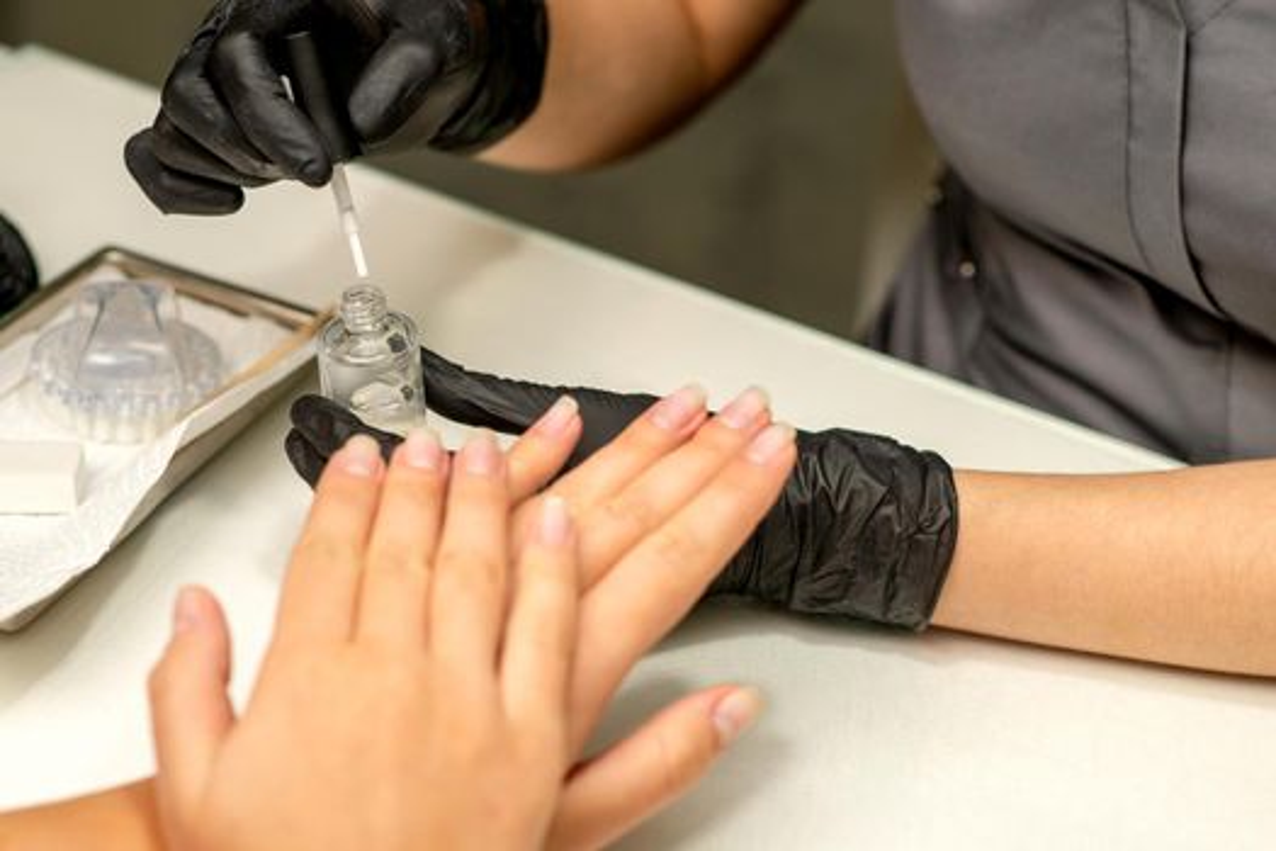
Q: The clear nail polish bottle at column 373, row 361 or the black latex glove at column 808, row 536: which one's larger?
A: the black latex glove
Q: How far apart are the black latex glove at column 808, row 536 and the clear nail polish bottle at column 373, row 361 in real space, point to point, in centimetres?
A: 15.2 cm
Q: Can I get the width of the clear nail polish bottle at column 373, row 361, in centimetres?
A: 3.4 cm
